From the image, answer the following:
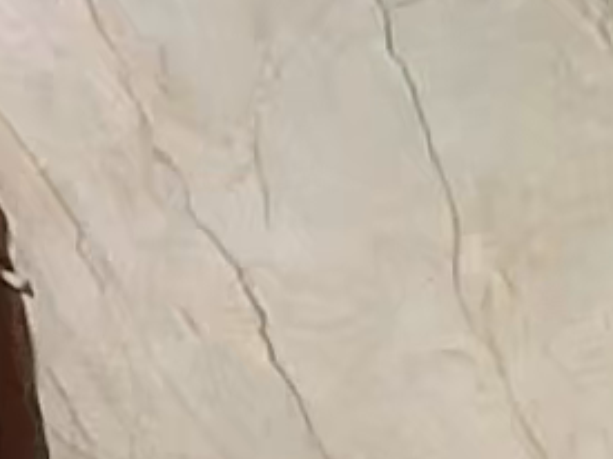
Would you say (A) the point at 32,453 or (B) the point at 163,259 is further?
(A) the point at 32,453

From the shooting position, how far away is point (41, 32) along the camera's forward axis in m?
0.58

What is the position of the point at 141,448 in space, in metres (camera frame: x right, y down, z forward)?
(-0.084, 0.112, 0.678)

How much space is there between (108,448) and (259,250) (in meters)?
0.19

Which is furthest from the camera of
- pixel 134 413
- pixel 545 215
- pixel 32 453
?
pixel 32 453

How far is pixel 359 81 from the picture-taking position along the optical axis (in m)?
0.50

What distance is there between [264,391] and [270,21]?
182 millimetres

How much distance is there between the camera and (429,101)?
0.47 metres

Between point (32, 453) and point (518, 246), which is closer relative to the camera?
point (518, 246)

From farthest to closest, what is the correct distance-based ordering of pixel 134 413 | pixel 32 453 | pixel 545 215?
pixel 32 453, pixel 134 413, pixel 545 215

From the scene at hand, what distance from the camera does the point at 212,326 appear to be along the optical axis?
0.60m

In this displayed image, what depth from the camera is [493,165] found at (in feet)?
1.53

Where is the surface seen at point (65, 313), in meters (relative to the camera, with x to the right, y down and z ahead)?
(-0.116, 0.040, 0.641)

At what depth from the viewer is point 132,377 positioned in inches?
25.48

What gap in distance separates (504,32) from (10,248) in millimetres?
298

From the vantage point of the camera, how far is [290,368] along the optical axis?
0.59 meters

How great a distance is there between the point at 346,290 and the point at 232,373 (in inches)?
3.31

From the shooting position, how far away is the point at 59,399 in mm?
687

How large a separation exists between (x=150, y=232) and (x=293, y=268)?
0.225 ft

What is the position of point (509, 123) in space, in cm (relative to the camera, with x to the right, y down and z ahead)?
(6.7, -3.5, 45.2)

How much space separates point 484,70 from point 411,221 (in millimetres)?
84

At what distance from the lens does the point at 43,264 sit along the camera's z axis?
0.63m

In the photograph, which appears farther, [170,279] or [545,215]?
[170,279]
